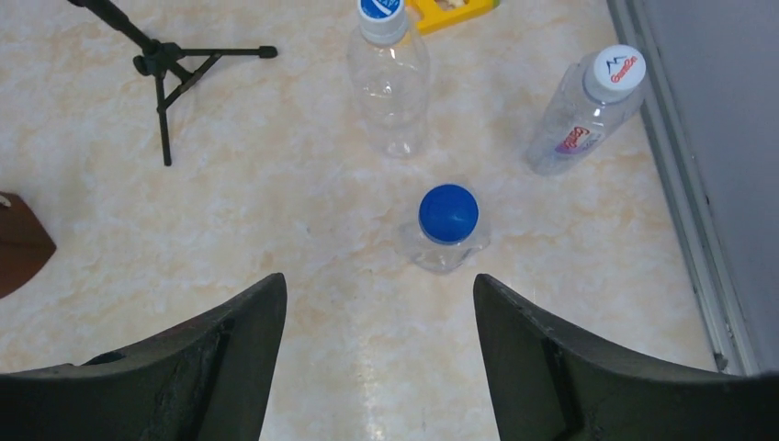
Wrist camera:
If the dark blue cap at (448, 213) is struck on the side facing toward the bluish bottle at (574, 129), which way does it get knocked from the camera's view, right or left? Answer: left
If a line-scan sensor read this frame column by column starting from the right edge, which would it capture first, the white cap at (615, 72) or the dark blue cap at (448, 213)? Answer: the white cap
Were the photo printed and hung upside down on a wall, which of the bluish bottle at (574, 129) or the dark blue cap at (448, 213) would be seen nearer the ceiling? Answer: the dark blue cap
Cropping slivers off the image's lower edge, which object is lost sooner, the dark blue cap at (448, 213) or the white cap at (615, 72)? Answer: the dark blue cap
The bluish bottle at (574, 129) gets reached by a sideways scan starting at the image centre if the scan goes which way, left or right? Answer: right
